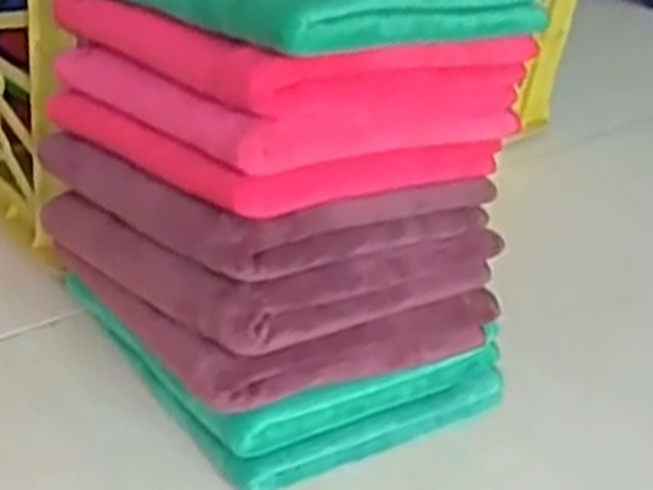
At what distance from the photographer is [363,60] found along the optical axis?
1.560ft

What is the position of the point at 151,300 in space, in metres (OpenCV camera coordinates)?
(-0.081, 0.026, 0.518)

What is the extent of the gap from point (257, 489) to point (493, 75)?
22.4 centimetres

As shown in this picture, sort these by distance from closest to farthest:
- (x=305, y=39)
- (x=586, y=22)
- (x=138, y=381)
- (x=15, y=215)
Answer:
(x=305, y=39) → (x=138, y=381) → (x=15, y=215) → (x=586, y=22)

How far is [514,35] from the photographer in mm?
534

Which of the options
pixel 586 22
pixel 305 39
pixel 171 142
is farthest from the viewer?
pixel 586 22

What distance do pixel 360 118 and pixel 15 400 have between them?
0.231 meters

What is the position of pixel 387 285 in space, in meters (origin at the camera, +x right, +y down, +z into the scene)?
(0.028, 0.019, 0.531)

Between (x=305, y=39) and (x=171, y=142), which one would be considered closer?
(x=305, y=39)

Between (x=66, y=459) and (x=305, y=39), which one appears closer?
(x=305, y=39)

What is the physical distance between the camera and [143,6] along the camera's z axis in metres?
0.506

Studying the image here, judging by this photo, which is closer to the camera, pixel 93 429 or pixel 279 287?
pixel 279 287

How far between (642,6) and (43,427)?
102.8cm

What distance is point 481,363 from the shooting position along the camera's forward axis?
600 mm

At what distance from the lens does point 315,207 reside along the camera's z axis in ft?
1.607

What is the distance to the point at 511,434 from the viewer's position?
594 millimetres

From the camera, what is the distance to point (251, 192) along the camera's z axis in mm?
469

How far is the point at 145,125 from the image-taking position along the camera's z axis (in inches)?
20.45

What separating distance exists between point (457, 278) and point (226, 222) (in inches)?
5.58

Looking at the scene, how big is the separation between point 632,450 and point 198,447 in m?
0.221

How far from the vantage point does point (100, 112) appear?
1.795 ft

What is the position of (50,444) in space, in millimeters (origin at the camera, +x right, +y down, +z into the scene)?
(-134, 97, 540)

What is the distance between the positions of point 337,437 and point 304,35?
204mm
